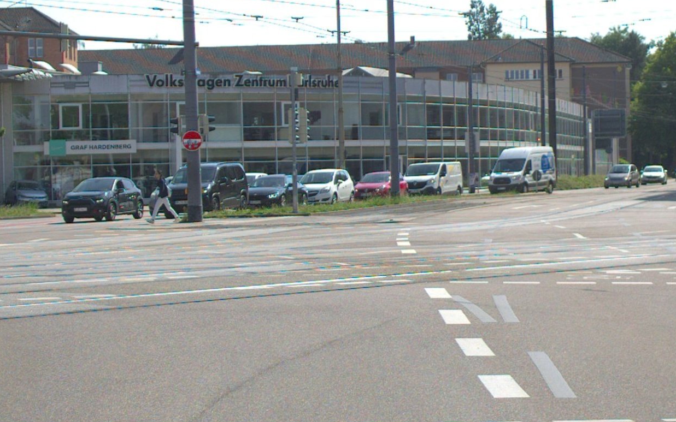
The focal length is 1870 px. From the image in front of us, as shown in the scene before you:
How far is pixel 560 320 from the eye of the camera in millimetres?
19224

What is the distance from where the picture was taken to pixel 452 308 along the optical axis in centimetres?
2041

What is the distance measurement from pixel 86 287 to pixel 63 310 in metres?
4.30

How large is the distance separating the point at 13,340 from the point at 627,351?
555 centimetres

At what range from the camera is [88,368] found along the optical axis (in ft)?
48.9

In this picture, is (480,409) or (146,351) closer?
(480,409)

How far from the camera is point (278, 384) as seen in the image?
13963 mm

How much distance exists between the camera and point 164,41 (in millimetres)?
56015

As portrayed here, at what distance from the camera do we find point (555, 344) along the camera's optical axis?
17.0m

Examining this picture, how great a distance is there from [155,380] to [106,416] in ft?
6.95

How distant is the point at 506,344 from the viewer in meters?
17.0

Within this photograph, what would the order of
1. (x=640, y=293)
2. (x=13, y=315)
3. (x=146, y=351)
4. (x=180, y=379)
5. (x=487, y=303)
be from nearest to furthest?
1. (x=180, y=379)
2. (x=146, y=351)
3. (x=13, y=315)
4. (x=487, y=303)
5. (x=640, y=293)

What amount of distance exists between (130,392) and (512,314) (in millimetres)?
7383

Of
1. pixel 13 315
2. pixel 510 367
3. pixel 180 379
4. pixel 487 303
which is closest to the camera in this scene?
pixel 180 379

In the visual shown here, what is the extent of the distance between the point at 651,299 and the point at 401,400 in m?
9.21

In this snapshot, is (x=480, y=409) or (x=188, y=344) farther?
(x=188, y=344)

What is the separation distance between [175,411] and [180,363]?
2936 millimetres

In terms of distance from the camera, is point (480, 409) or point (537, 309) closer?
point (480, 409)

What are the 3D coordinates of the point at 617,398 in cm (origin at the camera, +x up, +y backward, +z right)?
(-131, -1312, 196)

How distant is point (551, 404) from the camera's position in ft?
42.0

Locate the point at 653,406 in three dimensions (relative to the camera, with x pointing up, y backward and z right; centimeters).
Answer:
(-131, -1264, 213)

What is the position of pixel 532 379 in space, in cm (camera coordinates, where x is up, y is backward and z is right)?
(-128, -1428, 148)

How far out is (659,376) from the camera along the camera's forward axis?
14.5m
